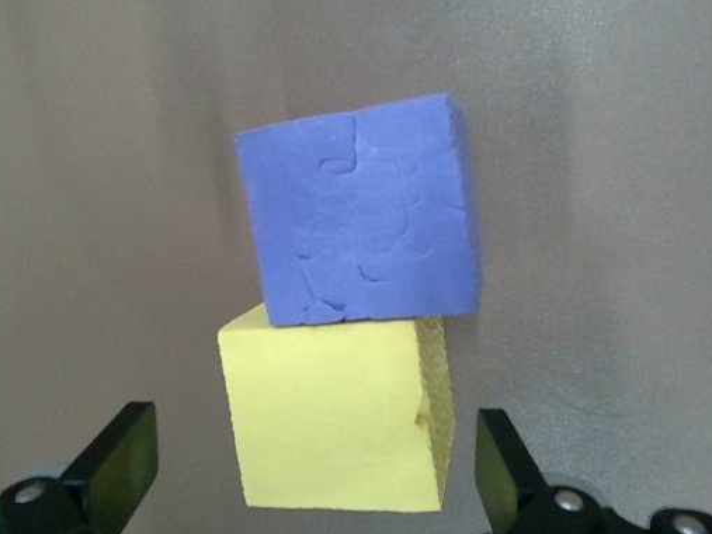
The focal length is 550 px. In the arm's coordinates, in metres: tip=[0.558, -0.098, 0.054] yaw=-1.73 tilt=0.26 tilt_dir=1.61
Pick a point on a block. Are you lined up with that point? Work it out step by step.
Block: pixel (341, 406)
Spot straight below the gripper: (317, 435)
Error right in the picture ≈ 0.009 m
Error up in the picture ≈ 0.009 m
Picture right, in the arm's axes = (cos(yaw), sin(yaw)) = (cos(-1.73), sin(-1.73)) = (-0.159, -0.987)
Picture up, in the arm's axes = (-sin(yaw), cos(yaw)) = (0.987, -0.159)
Move = error right * picture right + error up * picture up = 0.009 * (-0.159, -0.987) + 0.009 * (0.987, -0.159) = (0.007, -0.010) m
New position = tip + move = (0.558, -0.098) + (0.007, -0.010) = (0.565, -0.108) m
Length of the move = sqrt(0.007^2 + (-0.010)^2) = 0.012 m
Lined up (within 0.02 m)? 0.012 < 0.02, so yes
